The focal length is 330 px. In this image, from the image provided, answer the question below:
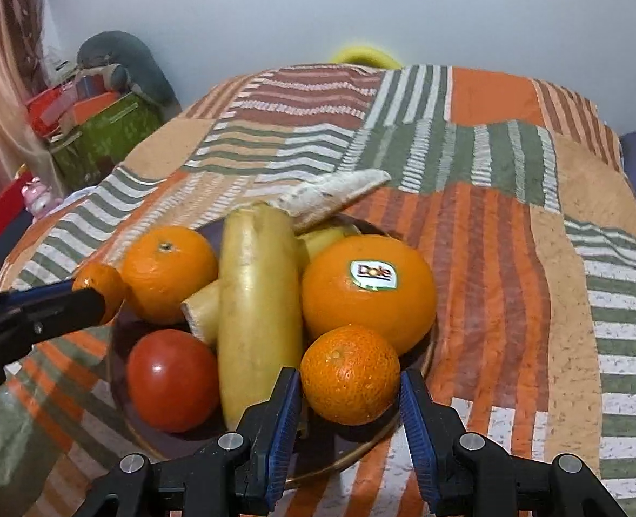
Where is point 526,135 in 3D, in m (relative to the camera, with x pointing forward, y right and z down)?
(0.272, 0.203, -0.130)

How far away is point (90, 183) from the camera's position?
1272 millimetres

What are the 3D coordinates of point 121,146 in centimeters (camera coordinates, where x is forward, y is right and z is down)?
(124.9, -87.8, -51.8)

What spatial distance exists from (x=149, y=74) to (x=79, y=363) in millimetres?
1475

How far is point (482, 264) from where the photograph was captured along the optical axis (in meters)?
0.20

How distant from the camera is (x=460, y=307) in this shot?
0.574ft

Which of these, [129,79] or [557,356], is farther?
[129,79]

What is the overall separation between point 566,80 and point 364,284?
1.28 m

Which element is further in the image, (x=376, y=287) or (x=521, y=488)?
(x=376, y=287)

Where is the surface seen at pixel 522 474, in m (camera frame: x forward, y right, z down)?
(0.056, 0.048, 0.050)

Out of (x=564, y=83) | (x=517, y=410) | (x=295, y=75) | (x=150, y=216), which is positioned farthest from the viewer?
(x=564, y=83)

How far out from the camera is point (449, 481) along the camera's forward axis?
5.9 centimetres

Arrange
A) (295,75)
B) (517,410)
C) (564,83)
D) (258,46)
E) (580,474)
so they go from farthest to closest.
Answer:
(258,46) > (564,83) > (295,75) > (517,410) > (580,474)

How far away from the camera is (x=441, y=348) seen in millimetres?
157

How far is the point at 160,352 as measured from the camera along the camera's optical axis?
132 millimetres

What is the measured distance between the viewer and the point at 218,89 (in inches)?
18.54

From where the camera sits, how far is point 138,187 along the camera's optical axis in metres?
0.36

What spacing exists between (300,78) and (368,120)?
16.9 cm

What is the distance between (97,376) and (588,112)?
0.59 meters

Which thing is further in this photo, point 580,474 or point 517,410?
point 517,410

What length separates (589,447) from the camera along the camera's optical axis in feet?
0.33

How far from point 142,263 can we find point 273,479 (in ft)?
0.50

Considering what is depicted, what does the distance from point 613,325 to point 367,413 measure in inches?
6.61
